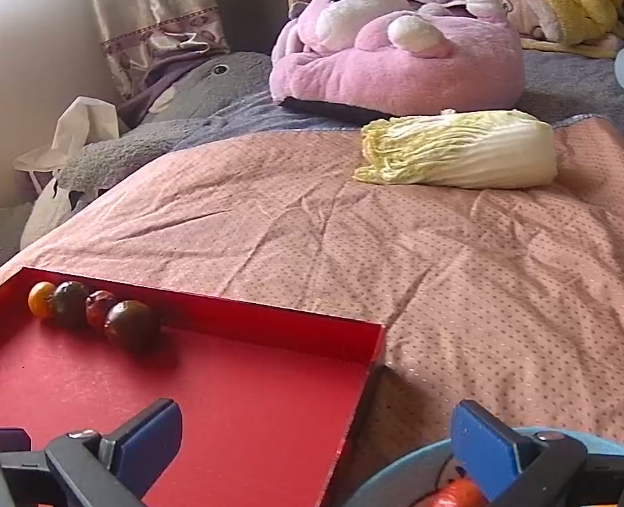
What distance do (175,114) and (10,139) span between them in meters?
0.520

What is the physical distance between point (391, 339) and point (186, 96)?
1.191m

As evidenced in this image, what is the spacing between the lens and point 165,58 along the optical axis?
1421mm

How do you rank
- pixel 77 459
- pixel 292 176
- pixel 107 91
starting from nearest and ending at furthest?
1. pixel 77 459
2. pixel 292 176
3. pixel 107 91

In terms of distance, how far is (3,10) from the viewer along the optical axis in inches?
45.25

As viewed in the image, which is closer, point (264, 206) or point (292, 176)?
point (264, 206)

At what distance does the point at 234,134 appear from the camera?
715 mm

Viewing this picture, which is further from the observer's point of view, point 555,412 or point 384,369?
point 384,369

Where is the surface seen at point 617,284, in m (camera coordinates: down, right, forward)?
(0.019, 0.224, 0.319)

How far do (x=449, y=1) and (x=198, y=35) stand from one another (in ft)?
2.561

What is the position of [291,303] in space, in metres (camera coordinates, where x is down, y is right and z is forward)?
(0.037, -0.015, 0.377)

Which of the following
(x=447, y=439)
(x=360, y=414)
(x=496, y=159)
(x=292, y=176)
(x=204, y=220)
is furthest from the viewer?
(x=292, y=176)

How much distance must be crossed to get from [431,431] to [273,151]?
41.8 cm

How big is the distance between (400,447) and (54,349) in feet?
0.893

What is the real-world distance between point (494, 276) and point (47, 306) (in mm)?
358

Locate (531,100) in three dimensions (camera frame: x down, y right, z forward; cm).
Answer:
(-23.9, 33.3, 69.2)

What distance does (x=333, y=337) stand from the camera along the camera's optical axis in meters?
0.317

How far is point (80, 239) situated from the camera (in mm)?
496

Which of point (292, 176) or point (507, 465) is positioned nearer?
point (507, 465)

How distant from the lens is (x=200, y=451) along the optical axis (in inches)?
10.54

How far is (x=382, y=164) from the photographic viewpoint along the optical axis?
521 millimetres

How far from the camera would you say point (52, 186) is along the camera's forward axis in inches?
40.68

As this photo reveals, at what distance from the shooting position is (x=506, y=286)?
34.7cm
